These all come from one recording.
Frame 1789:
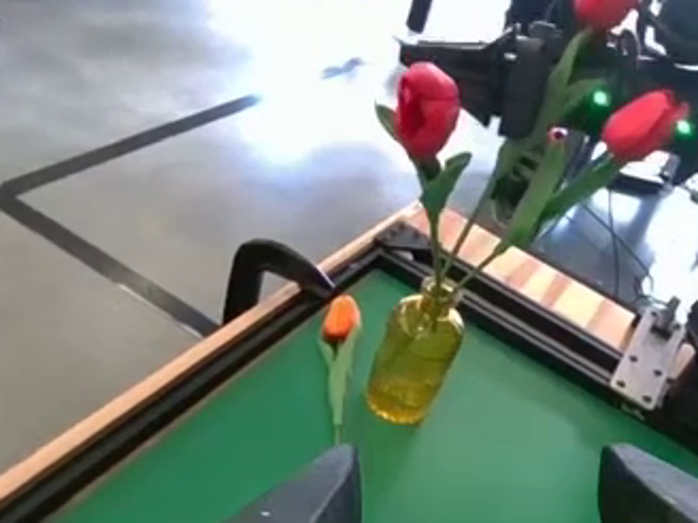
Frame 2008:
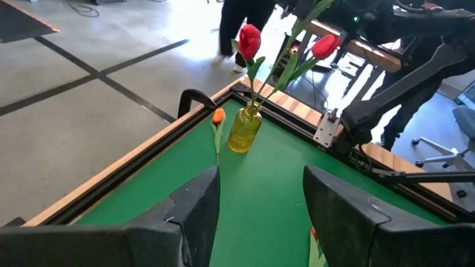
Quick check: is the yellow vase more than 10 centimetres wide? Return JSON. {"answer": false}
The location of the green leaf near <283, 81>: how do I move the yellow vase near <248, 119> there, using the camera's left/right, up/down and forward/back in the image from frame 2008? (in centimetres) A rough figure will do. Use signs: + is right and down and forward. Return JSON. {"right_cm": 6, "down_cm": -7, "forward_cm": -9}
